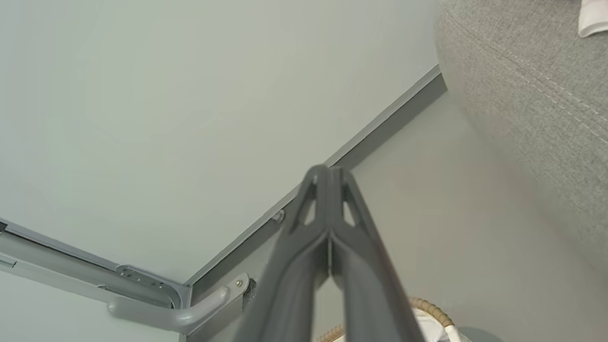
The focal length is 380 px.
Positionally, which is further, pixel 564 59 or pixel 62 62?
pixel 62 62

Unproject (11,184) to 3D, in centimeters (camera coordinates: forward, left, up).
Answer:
(69.8, 54.2, -2.5)

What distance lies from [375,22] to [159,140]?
44.2cm

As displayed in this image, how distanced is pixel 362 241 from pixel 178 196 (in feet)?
2.477

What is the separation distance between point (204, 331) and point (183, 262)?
0.551ft

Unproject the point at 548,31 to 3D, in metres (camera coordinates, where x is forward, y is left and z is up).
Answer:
(0.217, -0.151, 0.086)

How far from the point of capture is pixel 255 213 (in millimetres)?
845

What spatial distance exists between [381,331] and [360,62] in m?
0.639

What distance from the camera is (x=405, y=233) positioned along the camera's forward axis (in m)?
0.647

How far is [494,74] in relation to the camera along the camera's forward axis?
263 millimetres

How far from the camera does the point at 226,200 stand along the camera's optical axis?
80.9cm

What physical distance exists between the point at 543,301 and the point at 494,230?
11.3cm

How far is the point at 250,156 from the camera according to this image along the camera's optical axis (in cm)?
74.7

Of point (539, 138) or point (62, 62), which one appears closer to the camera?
point (539, 138)

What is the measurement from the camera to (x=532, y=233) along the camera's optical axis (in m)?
0.492

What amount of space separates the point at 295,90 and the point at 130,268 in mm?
579

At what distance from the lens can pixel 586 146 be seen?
0.192 metres

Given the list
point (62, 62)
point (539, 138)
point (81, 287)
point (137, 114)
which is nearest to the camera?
point (539, 138)

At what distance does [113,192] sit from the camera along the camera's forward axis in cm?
75.0

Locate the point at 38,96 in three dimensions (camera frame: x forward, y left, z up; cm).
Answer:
(60.4, 43.2, 12.1)

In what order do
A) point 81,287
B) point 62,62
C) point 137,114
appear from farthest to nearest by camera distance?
point 81,287
point 137,114
point 62,62

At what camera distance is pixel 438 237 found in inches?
23.44

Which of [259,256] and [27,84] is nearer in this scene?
[27,84]
